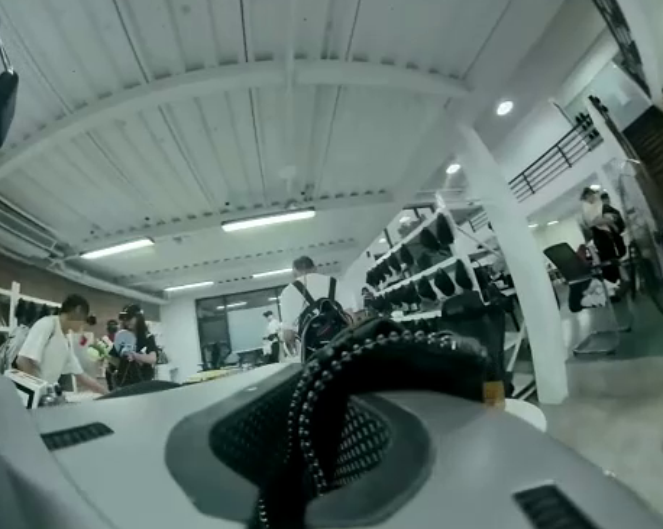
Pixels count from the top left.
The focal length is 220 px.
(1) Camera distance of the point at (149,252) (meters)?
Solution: 3.175 m
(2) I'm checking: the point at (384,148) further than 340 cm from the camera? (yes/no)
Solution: no
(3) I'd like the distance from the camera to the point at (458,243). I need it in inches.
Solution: 67.0 in
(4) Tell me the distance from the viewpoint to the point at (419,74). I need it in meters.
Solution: 1.422 m
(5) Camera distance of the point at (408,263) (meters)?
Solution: 2.418 m
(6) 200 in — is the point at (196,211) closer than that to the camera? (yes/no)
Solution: yes
